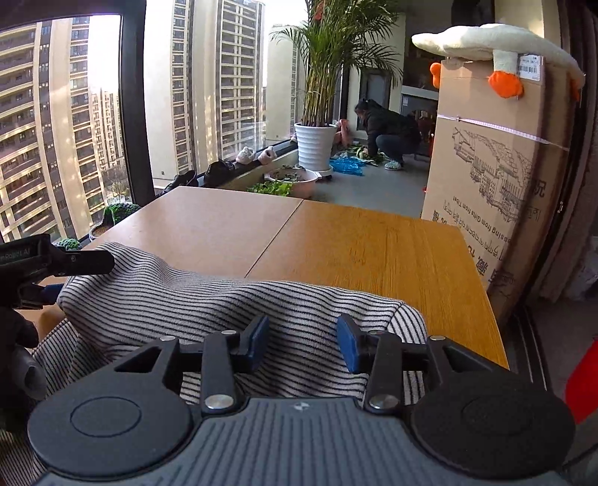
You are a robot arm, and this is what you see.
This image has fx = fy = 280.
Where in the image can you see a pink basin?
(297, 185)

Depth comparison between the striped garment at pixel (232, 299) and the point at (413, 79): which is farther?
the point at (413, 79)

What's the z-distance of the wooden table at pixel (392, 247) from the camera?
approximately 34.5 cm

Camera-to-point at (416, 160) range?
approximately 293.0 cm

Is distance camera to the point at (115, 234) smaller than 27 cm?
no

